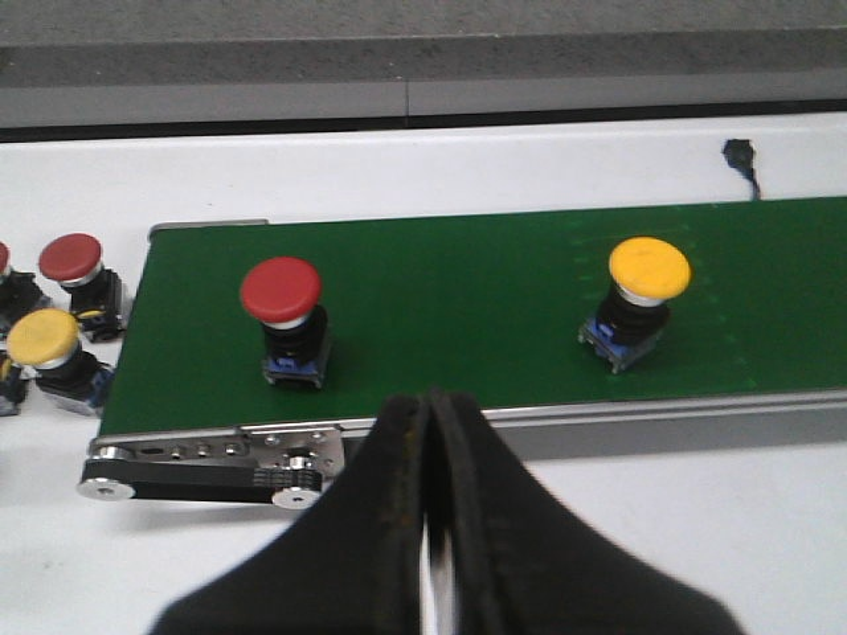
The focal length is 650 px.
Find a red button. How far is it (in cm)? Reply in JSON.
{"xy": [281, 290], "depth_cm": 31.5}
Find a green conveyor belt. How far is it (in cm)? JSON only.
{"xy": [459, 303], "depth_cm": 39.3}
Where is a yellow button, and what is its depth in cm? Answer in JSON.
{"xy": [645, 265], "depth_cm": 32.2}
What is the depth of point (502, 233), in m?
0.426
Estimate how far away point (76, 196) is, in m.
0.545
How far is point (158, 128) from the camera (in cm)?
60.2
